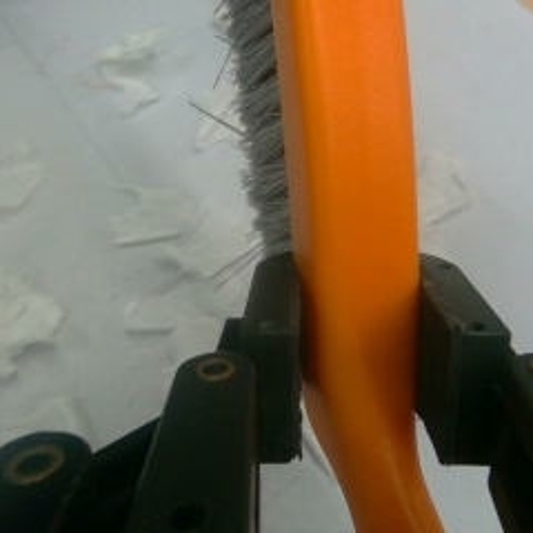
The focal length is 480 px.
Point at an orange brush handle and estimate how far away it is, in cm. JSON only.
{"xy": [338, 36], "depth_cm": 8.1}
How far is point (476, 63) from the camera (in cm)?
31.2
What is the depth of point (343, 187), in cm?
8.5
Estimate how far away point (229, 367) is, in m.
0.072
